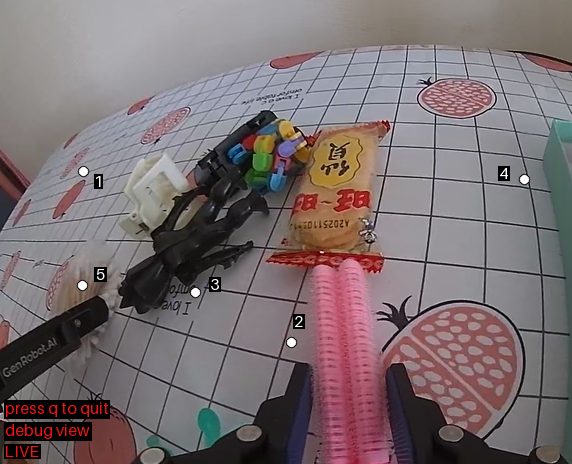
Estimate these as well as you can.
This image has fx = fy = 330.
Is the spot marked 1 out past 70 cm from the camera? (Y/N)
N.
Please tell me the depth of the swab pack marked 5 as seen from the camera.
About 19.5 cm.
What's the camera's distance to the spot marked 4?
About 15.3 cm.
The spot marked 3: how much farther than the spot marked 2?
About 4.1 cm.
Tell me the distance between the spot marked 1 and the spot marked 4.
About 53.4 cm.
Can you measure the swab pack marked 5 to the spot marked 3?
About 9.2 cm.
